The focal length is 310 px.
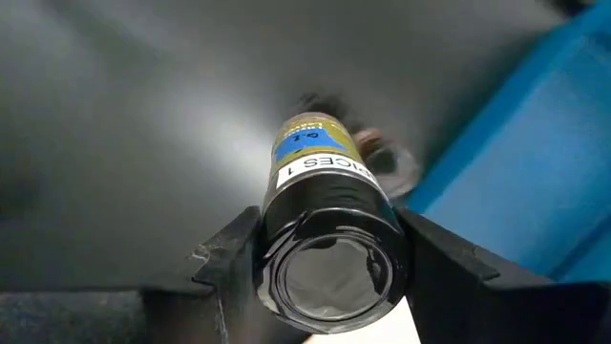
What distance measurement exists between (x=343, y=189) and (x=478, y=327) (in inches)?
1.71

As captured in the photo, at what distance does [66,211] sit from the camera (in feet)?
1.145

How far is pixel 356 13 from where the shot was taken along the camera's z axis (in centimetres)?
29.9

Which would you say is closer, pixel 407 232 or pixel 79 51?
pixel 407 232

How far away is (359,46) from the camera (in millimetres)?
304

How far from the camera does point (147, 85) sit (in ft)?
1.053

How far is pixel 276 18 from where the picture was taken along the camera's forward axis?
0.304 metres

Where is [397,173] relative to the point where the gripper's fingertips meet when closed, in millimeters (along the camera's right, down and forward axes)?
(87, -16, 213)

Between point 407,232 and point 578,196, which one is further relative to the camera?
point 578,196

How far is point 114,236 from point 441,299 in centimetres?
37.5

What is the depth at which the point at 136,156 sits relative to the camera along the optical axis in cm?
33.4

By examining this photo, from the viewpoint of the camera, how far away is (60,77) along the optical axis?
324mm

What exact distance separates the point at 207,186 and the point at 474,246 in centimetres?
29.9

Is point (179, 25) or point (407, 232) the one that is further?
point (179, 25)

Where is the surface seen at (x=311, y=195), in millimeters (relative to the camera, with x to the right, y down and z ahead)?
(2, 7, 85)

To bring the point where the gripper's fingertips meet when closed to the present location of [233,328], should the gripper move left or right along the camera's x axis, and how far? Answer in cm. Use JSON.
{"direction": "left", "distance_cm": 2.7}

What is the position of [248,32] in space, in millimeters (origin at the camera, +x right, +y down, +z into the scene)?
(-54, -137, 307)

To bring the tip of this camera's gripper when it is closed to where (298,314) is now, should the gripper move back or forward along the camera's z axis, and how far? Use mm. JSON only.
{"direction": "back", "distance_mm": 22}

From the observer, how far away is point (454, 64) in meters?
0.301

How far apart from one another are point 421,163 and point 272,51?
0.189 metres

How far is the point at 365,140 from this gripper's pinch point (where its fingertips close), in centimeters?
22.0

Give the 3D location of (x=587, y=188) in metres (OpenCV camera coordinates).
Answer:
(0.287, 0.018, 0.311)

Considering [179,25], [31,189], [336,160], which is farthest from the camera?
[31,189]

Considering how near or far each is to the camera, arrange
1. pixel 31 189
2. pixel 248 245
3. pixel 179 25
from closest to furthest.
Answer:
pixel 248 245, pixel 179 25, pixel 31 189

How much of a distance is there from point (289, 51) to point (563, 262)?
14.02 inches

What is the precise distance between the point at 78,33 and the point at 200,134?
0.522 ft

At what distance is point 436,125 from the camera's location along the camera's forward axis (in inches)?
12.28
